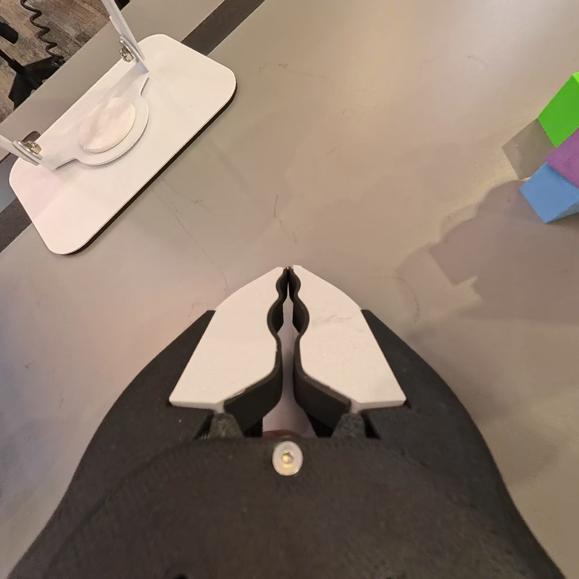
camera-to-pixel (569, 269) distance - 12.6 cm
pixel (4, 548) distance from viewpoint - 15.5 cm
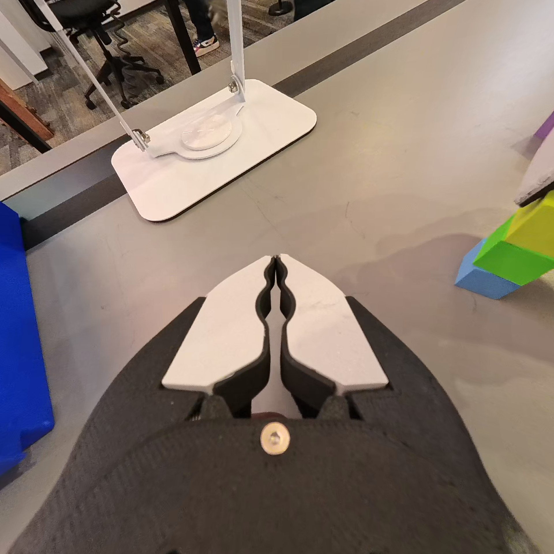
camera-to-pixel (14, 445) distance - 13.1 cm
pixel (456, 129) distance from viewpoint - 22.8 cm
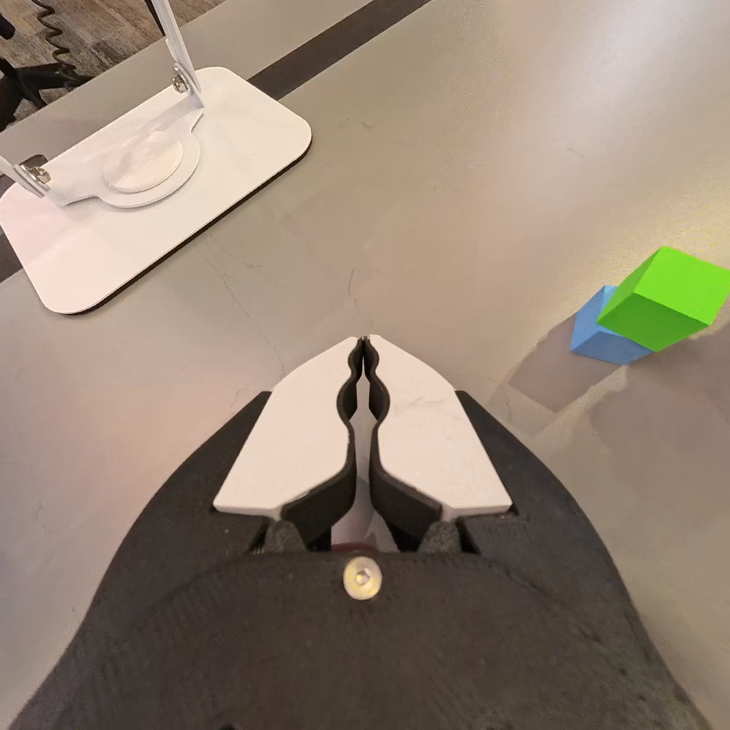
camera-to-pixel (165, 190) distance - 22.3 cm
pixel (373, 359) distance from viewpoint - 11.3 cm
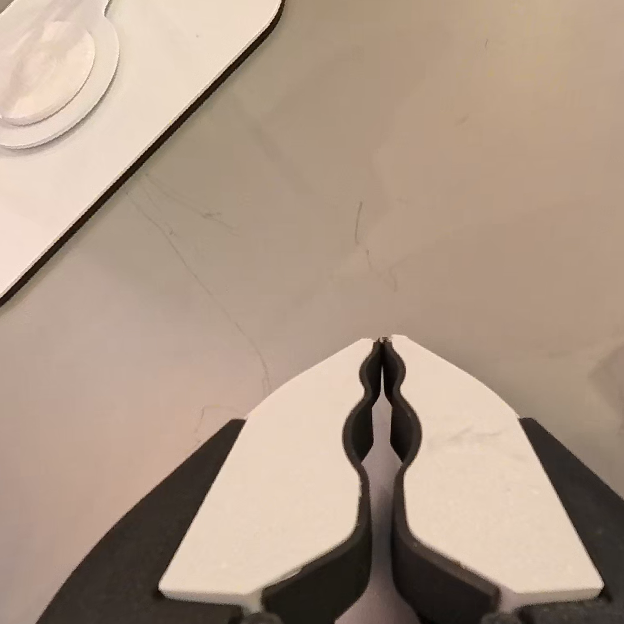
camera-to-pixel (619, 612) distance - 4.9 cm
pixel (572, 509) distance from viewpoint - 6.4 cm
